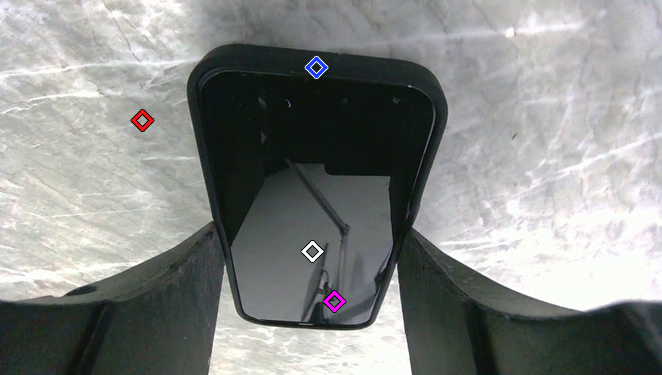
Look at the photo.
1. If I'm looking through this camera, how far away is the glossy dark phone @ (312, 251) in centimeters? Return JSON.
{"answer_cm": 14.4}
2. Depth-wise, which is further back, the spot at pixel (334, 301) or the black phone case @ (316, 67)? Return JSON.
{"answer": "spot at pixel (334, 301)"}
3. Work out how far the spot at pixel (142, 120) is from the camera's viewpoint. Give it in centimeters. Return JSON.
{"answer_cm": 11.3}
